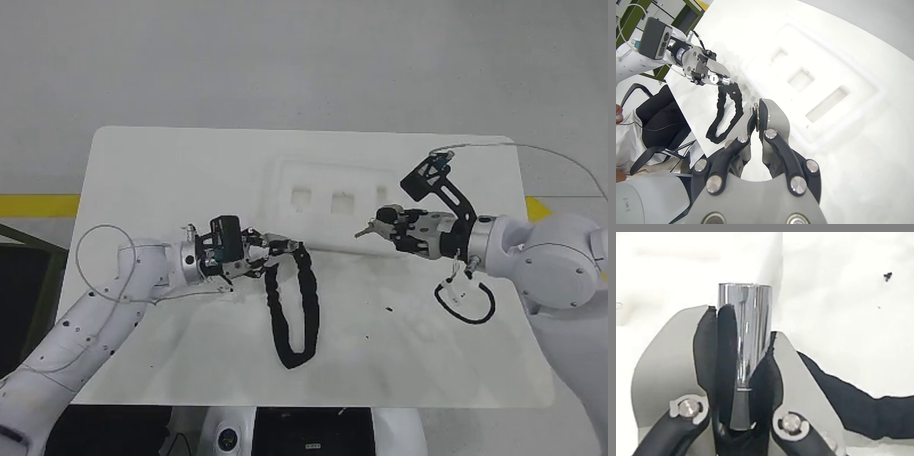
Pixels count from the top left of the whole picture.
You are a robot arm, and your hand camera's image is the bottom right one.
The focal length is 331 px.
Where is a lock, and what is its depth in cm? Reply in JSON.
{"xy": [744, 337], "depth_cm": 11.5}
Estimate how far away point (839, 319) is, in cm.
29.7
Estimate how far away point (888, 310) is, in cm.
29.8
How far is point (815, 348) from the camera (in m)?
0.277
